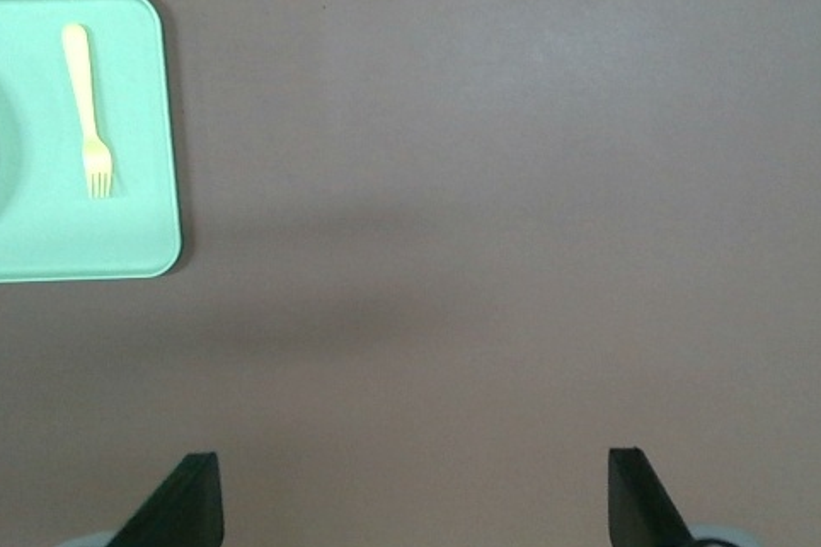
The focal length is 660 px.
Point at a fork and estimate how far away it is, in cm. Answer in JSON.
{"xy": [74, 36], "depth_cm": 59.4}
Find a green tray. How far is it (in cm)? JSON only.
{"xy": [33, 225], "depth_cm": 62.2}
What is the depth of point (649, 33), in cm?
60.9
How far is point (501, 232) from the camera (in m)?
0.635
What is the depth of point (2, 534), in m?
0.672
